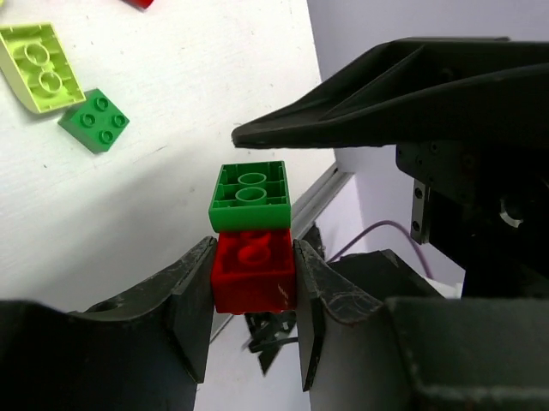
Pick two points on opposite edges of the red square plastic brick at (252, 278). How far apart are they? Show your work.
Actual size ≈ 3.3 cm
Endpoints: (250, 231), (255, 312)
Size in pixels = √((255 - 250)² + (312 - 231)²) = 81 px
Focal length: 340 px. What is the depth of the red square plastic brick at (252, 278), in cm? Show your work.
Distance = focal length × actual size / size in pixels = 340 × 3.3 / 81 = 13.9 cm
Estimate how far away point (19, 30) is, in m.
0.19
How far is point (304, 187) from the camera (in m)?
0.52
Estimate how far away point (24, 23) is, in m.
0.21
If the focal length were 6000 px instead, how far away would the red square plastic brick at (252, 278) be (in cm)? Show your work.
Distance = focal length × actual size / size in pixels = 6000 × 3.3 / 81 = 244.4 cm
